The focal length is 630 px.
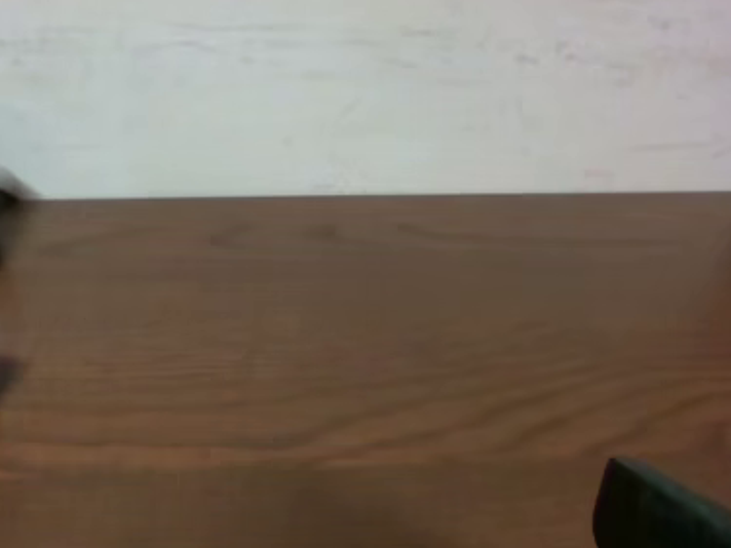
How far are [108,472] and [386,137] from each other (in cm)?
40.2

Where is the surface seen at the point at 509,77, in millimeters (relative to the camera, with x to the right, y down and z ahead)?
(124, -174, 591)

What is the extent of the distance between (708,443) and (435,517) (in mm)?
162

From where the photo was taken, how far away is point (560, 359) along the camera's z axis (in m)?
0.41

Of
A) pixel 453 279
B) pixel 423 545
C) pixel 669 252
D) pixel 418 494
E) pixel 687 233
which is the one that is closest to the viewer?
pixel 423 545

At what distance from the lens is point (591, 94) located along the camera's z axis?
24.20 inches

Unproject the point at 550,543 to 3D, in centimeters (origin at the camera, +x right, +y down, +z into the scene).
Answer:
(8.0, 11.9, 29.0)

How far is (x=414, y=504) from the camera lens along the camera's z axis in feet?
0.98

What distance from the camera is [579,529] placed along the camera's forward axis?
0.979 ft

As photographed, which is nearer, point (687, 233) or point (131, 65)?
point (131, 65)

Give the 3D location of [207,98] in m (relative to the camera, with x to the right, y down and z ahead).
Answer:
(-0.139, -0.154, 0.545)

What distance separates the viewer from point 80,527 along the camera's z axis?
263 mm

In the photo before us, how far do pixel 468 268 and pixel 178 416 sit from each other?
0.861 ft

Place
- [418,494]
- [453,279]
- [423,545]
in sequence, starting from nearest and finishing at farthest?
[423,545]
[418,494]
[453,279]

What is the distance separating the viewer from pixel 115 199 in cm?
56.8

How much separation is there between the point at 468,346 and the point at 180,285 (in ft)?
0.67

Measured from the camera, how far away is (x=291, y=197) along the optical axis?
0.60 m

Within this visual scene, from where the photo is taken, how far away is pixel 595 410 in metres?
0.37

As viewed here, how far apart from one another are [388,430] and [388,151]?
32.7cm

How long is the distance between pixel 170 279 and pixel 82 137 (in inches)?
7.36

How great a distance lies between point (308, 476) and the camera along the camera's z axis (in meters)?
0.31

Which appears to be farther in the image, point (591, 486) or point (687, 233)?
point (687, 233)

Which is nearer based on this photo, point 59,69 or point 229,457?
point 229,457
